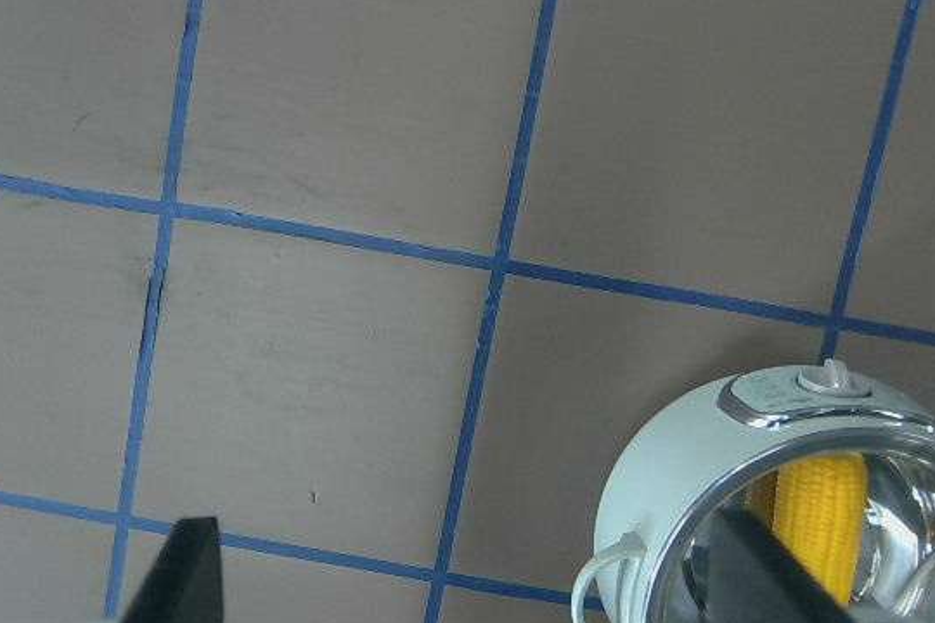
Prompt: lateral offset of the corn located at (825, 488) from the gripper fingers?
Response: Right by 24.8 cm

Prompt: How far into the scene is the corn located at (825, 488), counting from the camera?
Response: 48.5 cm

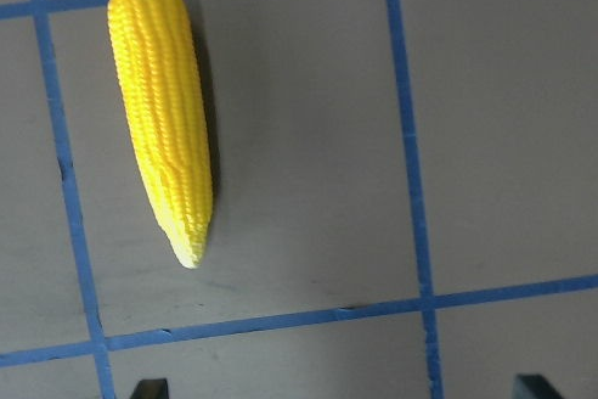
Prompt: lateral offset of the corn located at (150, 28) from the gripper fingers?
Response: Left by 10.1 cm

Prompt: How far into the scene is the corn, counting from the camera?
Response: 34.9 cm

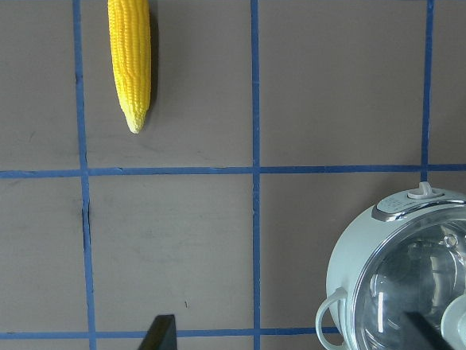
Prompt: lateral offset of the corn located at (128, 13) from the gripper fingers?
Response: Left by 17.2 cm

Prompt: How far into the scene is the corn, counting from the camera?
Response: 45.7 cm

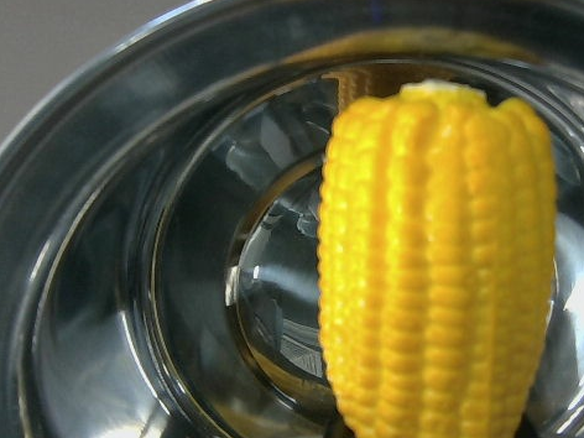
Prompt: How far into the scene is the corn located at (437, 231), counting from the camera?
Response: 10.6 cm

